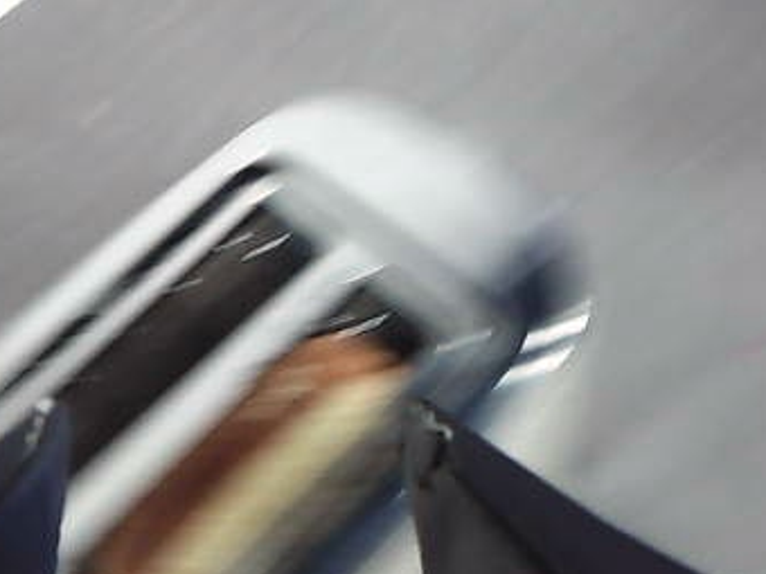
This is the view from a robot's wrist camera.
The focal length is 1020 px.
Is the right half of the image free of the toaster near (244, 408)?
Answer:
Yes.
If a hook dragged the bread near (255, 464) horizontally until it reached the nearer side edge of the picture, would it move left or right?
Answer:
Left.
